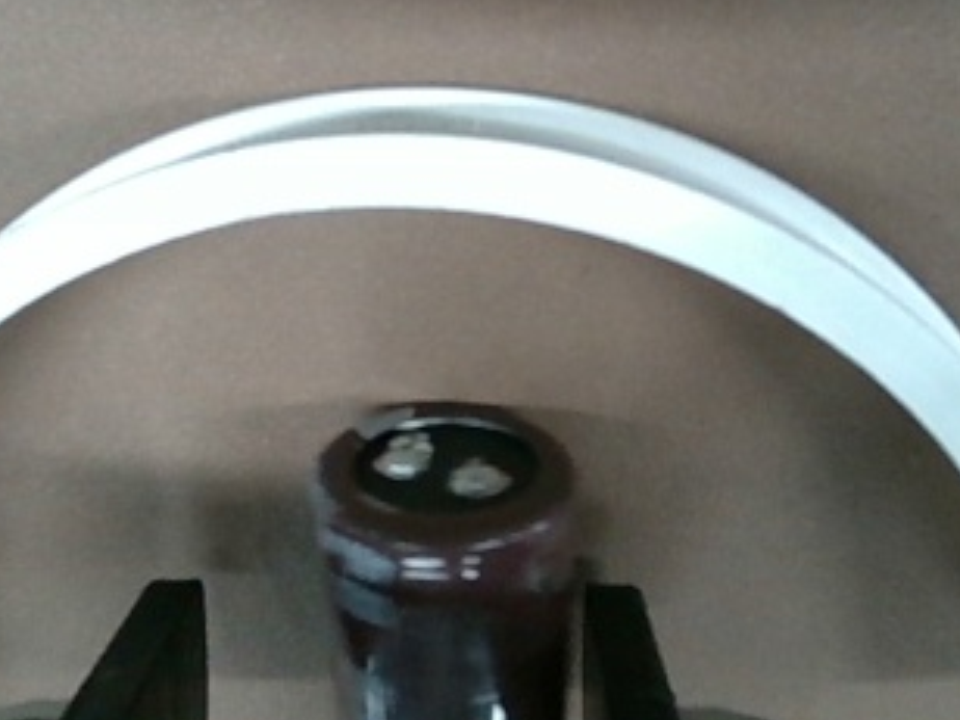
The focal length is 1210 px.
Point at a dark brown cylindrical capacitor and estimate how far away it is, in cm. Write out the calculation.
Position in the image: (450, 687)
Opposite edges: (337, 689), (564, 674)
Apparent span = √((564 − 337)² + (689 − 674)²) = 227 px
Actual span ≈ 2.7 cm
Distance from the camera = focal length × actual span / apparent span = 1210 × 2.7 / 227 = 14.4 cm
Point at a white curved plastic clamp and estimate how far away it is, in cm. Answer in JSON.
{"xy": [394, 157], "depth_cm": 11.8}
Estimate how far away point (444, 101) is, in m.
0.135
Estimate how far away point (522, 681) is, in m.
0.138
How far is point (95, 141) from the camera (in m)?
0.142
